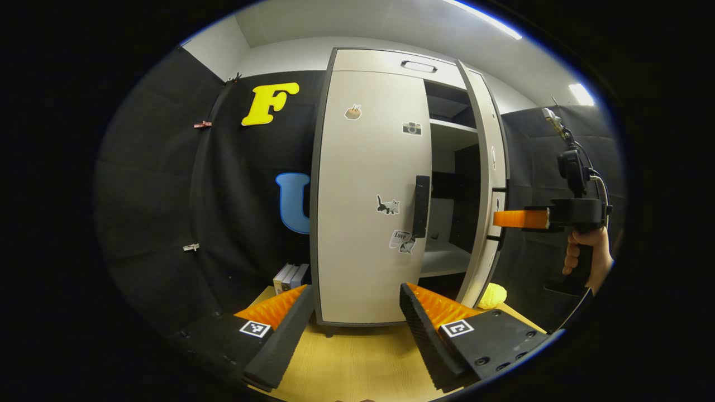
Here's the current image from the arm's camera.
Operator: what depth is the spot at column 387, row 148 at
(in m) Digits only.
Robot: 0.374
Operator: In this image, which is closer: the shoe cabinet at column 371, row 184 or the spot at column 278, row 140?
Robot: shoe cabinet at column 371, row 184
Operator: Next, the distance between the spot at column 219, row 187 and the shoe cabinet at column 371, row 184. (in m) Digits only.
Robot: 0.807
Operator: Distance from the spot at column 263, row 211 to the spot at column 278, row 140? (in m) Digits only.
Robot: 0.391
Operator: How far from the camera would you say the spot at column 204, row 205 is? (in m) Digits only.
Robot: 0.685
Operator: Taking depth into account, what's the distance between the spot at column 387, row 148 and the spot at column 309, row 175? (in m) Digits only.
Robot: 0.478
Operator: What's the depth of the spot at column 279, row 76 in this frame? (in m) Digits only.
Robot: 0.720
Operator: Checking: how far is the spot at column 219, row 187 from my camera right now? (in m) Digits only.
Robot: 0.718
